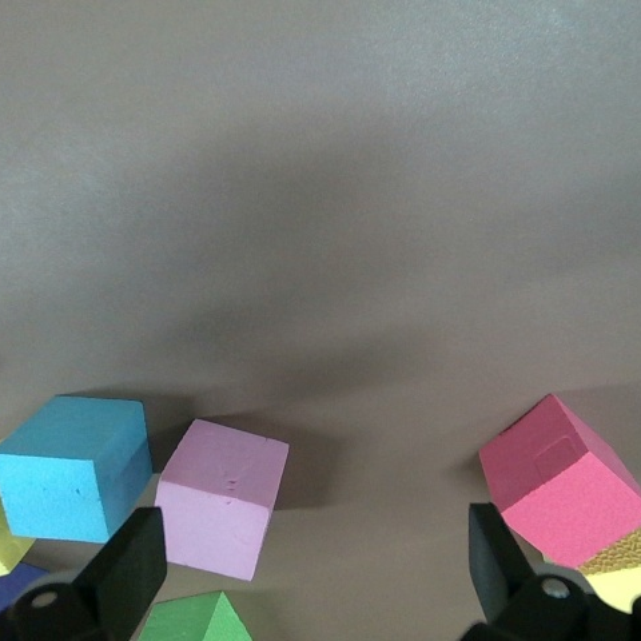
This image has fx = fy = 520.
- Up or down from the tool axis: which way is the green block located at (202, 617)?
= down
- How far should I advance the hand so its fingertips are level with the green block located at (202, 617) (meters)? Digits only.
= 0.192
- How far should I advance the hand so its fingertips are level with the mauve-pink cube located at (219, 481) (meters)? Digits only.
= 0.121
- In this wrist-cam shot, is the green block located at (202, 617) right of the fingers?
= No.
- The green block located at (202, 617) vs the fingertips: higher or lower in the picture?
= Lower.
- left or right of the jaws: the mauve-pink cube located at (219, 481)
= left
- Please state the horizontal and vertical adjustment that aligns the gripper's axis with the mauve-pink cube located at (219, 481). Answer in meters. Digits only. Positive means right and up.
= [-0.062, -0.043]
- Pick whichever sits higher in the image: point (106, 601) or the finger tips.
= The finger tips.
